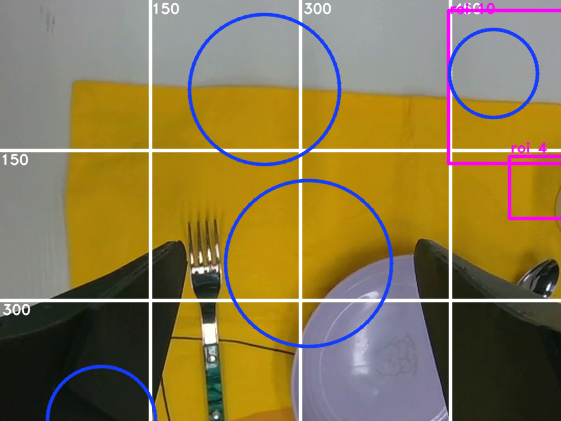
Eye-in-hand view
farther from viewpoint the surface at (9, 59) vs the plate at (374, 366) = The plate at (374, 366)
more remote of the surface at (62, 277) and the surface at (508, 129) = The surface at (508, 129)
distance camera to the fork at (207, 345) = 12.9 inches
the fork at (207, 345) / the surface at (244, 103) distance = 7.6 inches
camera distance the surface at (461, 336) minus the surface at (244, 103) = -8.7 inches
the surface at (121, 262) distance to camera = 12.5 inches
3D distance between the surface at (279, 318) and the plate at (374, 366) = 3.8 inches
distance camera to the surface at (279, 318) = 13.5 inches
